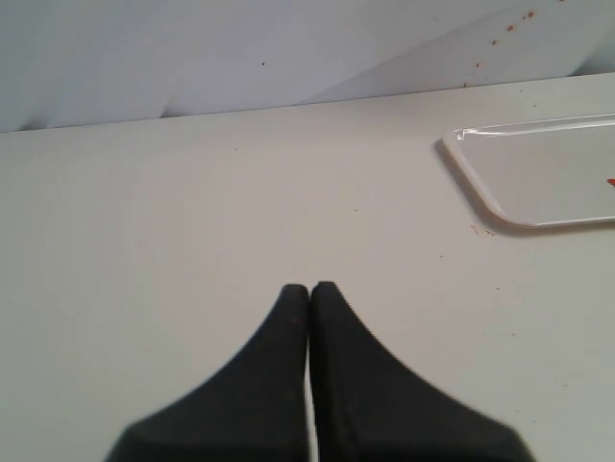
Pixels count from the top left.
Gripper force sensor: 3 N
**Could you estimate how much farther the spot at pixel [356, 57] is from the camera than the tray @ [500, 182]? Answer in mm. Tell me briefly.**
Around 158 millimetres, I think.

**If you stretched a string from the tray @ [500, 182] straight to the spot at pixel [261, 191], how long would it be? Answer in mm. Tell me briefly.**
Best guess: 238 millimetres.

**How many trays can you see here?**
There is one tray in view.

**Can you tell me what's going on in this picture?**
A dark gripper points out over a mostly empty pale surface, with a light-coloured tray partly in view at the right and a pale backdrop with a few reddish spots behind.

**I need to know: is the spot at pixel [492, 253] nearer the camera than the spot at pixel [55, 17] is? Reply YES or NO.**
YES.

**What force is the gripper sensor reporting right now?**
3 N

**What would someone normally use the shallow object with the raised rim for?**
It is normally used for holding or carrying things.

